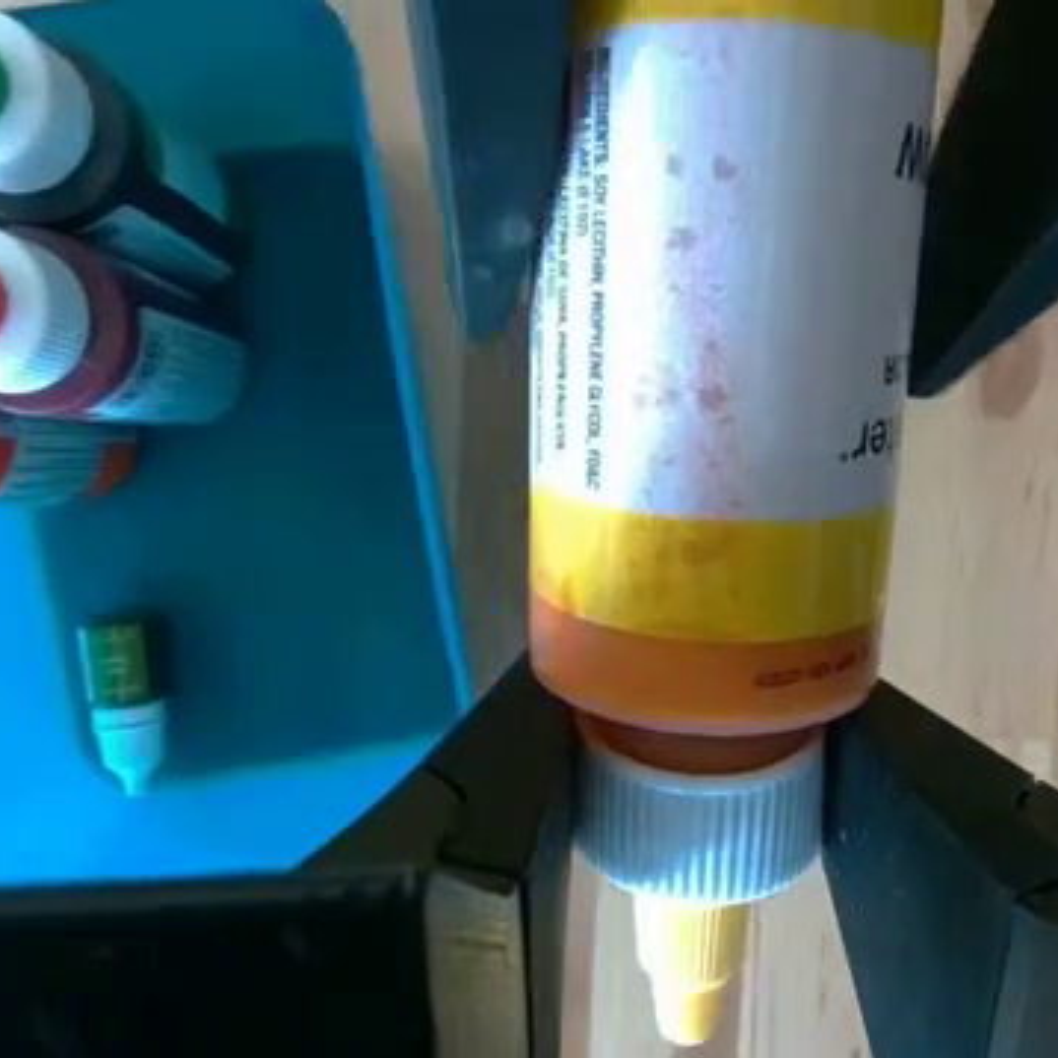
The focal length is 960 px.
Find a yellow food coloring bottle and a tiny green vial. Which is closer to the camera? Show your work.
Yellow food coloring bottle: pixel (704, 353), depth ≈ 7.5 cm
Tiny green vial: pixel (122, 695), depth ≈ 24.4 cm
Compare the depths: 7.5 < 24.4
Closer to the camera: yellow food coloring bottle
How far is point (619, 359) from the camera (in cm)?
7.7
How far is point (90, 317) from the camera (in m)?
0.17
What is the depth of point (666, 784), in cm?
8.6
